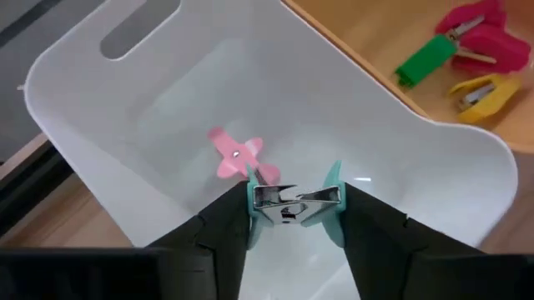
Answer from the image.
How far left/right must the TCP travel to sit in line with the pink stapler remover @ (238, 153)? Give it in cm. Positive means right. -2.8
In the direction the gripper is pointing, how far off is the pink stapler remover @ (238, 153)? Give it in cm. 4.9
